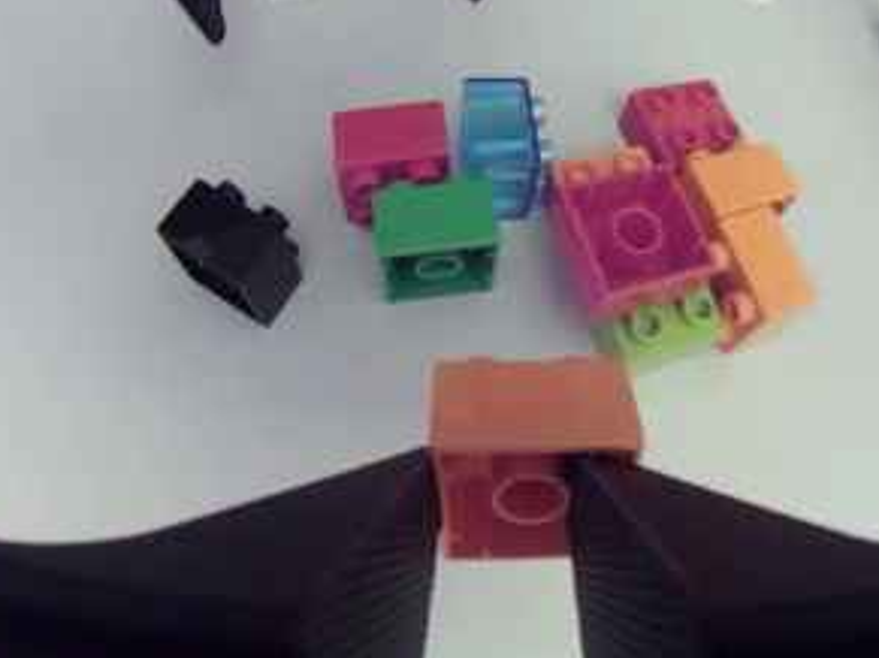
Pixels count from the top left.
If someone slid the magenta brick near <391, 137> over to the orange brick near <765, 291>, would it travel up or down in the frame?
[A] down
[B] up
A
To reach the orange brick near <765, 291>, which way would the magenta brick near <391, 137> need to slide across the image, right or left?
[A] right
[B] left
A
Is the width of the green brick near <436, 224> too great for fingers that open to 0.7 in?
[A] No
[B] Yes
B
